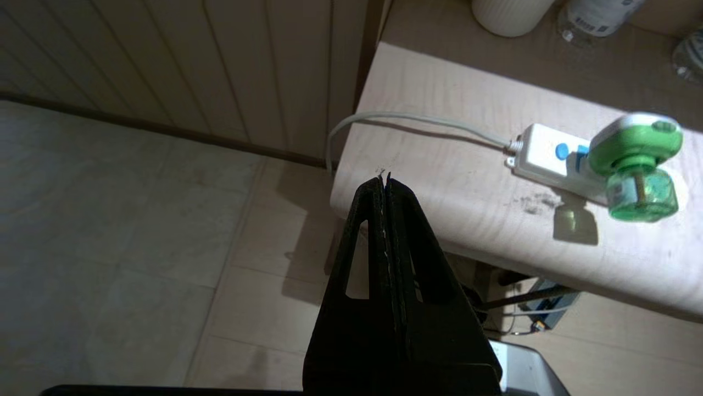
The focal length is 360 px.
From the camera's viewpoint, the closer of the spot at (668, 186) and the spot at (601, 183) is the spot at (668, 186).
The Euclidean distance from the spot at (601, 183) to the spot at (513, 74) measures 17.3 centimeters.
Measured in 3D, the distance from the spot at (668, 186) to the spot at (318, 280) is 92.3 centimeters.
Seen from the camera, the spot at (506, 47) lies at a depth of 45.6 centimeters.
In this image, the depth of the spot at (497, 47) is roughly 45.7 centimeters.
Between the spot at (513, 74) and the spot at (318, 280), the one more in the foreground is the spot at (513, 74).
